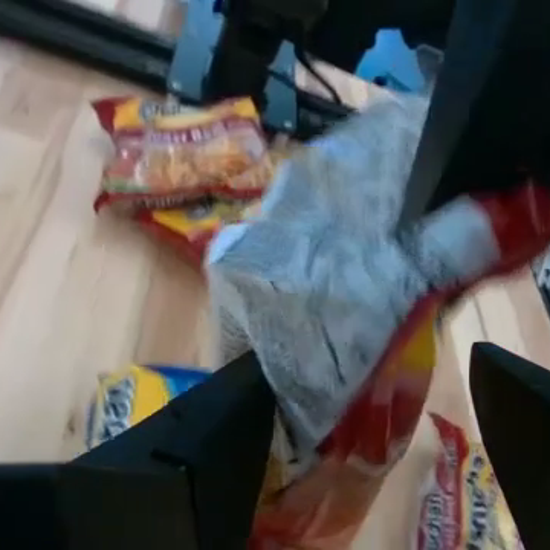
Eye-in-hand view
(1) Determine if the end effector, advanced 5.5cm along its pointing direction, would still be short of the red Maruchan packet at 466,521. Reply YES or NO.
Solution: YES.
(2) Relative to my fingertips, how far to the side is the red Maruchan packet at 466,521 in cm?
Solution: Right 6.9cm.
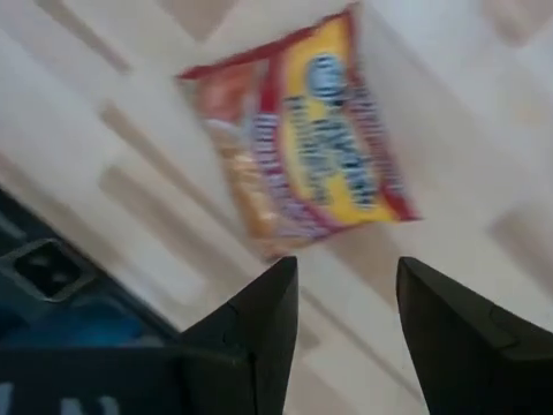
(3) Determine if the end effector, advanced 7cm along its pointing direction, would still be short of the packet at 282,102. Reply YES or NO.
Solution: YES.
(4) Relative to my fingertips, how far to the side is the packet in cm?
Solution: Left 2.8cm.
